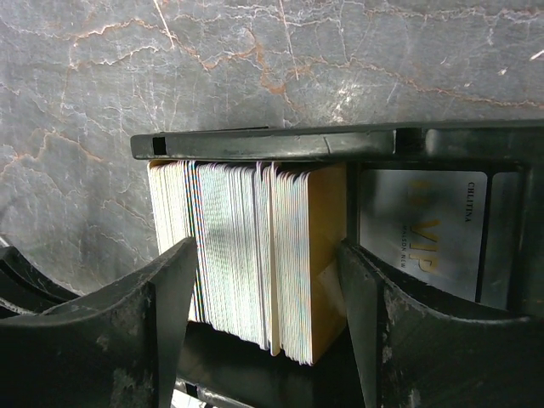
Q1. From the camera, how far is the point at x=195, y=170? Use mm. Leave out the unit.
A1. 151

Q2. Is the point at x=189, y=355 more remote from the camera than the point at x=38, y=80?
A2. No

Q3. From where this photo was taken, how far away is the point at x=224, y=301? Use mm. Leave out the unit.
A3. 160

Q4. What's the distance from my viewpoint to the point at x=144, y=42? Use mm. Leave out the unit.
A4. 221

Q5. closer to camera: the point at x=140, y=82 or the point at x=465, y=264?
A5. point at x=465, y=264

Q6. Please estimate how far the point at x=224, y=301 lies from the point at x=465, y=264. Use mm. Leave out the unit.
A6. 112

